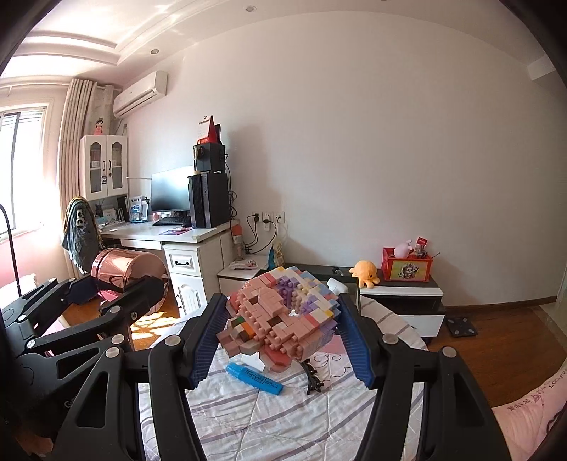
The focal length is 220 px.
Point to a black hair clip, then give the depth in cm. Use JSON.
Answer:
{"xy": [312, 376], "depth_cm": 30.8}

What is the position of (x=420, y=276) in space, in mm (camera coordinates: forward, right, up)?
(1197, 916, -215)

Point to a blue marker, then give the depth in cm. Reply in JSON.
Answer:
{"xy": [253, 377], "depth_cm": 30.1}

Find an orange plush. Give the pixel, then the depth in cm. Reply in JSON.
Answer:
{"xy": [366, 271], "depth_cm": 121.8}

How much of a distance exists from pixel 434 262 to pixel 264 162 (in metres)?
1.485

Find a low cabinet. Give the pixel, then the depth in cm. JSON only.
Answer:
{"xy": [400, 294], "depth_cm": 110.1}

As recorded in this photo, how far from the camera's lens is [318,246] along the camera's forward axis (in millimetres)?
1563

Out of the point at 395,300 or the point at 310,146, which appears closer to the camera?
the point at 395,300

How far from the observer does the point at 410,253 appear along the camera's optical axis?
126.0 centimetres

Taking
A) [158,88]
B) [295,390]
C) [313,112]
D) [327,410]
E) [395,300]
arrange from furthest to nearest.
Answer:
[158,88] > [313,112] > [395,300] > [295,390] > [327,410]

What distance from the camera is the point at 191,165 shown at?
1.691 metres

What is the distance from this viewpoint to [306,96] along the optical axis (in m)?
1.312

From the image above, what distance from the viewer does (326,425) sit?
216 millimetres

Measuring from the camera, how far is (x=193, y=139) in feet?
5.359

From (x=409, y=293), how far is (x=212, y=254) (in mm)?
1241

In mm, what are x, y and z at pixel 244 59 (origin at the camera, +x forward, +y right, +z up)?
(1329, -290, 1532)

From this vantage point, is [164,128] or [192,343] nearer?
[192,343]

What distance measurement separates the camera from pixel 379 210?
4.524ft

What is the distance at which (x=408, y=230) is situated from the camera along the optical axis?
53.04 inches

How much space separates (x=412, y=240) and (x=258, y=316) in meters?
1.572

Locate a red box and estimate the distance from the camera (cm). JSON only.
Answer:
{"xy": [407, 264], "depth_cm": 120.9}

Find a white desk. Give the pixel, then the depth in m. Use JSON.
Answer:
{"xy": [184, 241], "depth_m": 1.213}

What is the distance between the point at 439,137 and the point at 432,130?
6.9 centimetres
